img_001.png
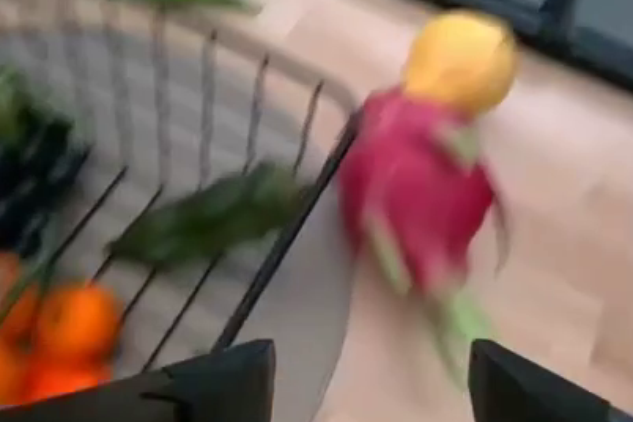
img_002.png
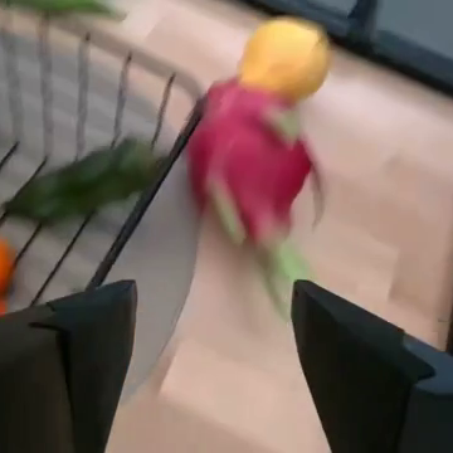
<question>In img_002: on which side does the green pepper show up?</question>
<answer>left</answer>
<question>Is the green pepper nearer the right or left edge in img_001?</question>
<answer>left</answer>
